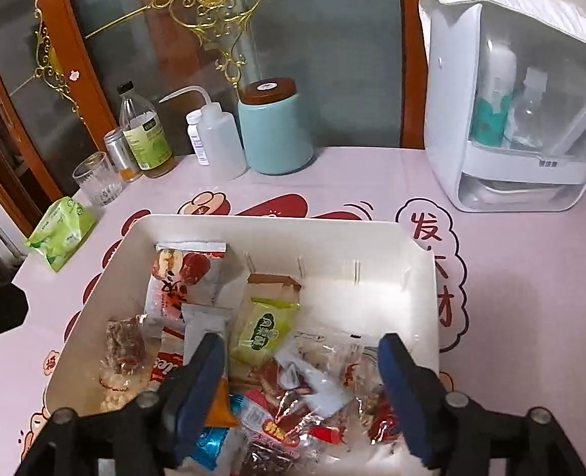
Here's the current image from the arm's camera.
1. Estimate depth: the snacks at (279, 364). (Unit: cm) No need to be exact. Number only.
23
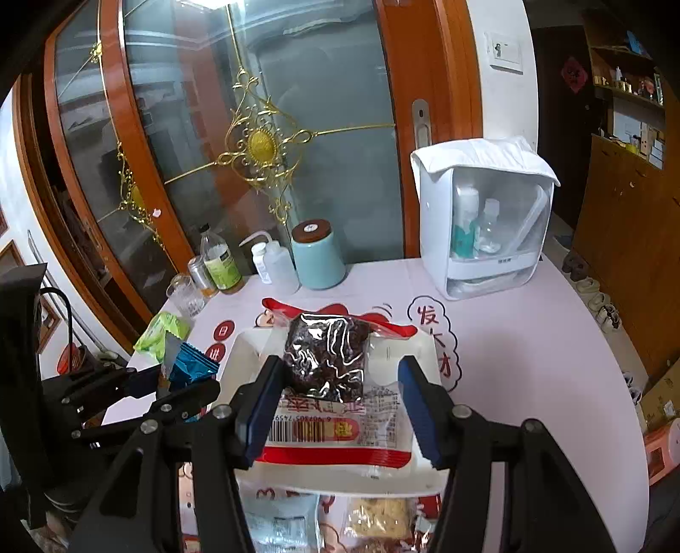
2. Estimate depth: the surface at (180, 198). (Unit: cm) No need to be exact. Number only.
56
